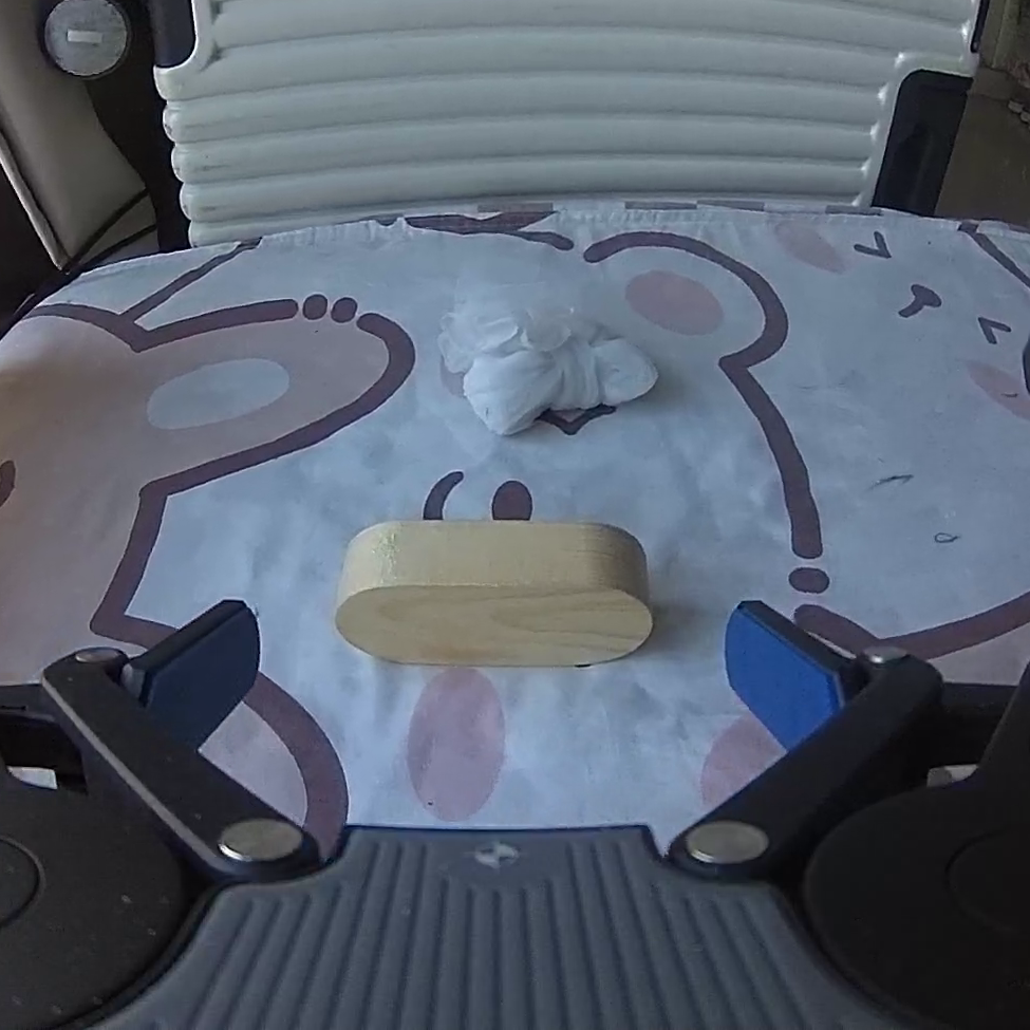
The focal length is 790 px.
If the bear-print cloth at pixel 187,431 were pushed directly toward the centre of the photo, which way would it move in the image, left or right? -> right
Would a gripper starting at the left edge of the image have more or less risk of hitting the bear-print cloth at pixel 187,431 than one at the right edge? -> more
